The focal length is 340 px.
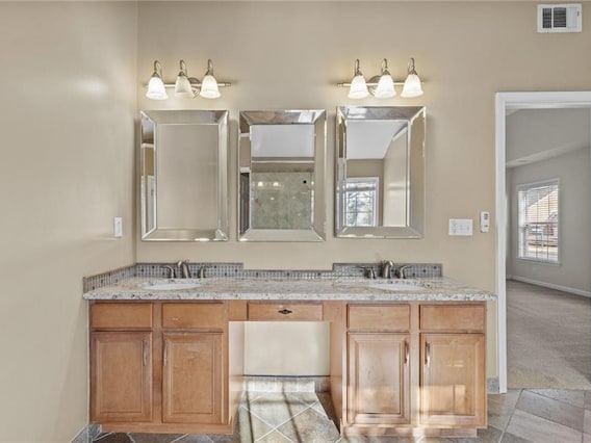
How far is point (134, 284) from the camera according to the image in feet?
6.96

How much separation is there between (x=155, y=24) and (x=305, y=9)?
43.4 inches

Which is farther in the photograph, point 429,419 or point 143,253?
point 143,253

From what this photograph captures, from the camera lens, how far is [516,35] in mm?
2515

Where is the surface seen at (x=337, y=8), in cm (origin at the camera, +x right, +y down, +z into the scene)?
(30, -154, 249)

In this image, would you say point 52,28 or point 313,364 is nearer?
point 52,28

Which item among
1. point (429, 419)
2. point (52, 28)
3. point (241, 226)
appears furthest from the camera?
point (241, 226)

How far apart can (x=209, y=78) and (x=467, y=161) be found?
6.31 feet

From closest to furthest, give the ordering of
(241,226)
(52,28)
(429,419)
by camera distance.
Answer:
(52,28) → (429,419) → (241,226)

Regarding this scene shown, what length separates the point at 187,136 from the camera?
8.07ft

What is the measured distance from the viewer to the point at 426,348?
6.25 ft

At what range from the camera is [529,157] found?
20.9ft

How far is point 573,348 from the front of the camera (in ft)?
10.9

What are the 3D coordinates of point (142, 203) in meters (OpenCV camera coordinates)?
(-1.12, -0.13, 2.44)

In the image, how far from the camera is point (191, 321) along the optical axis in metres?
1.88

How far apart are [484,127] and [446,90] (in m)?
0.37

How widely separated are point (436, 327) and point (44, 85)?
230 centimetres

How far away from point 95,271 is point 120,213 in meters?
0.45

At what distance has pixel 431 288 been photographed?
6.83 feet

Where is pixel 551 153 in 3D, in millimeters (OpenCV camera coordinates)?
(4429, -1179, 6087)

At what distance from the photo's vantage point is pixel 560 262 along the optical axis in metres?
6.40

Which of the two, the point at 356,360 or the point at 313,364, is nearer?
the point at 356,360

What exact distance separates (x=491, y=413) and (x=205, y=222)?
2274 mm
